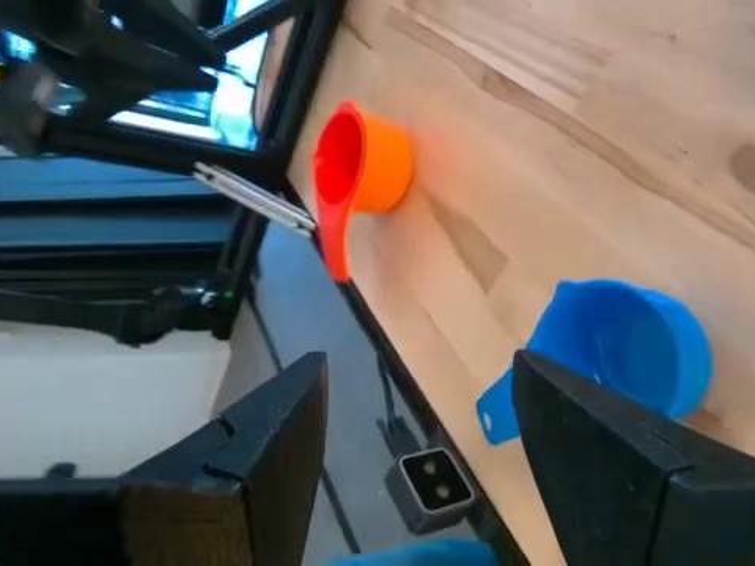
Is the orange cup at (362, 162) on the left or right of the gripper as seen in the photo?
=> Left.
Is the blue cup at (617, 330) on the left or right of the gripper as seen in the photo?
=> Right.
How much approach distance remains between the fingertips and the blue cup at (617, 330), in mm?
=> 144 millimeters.
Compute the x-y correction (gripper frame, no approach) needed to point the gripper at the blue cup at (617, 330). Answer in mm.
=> Right 113 millimeters / down 60 millimeters.
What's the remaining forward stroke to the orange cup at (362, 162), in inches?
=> 12.1 inches.
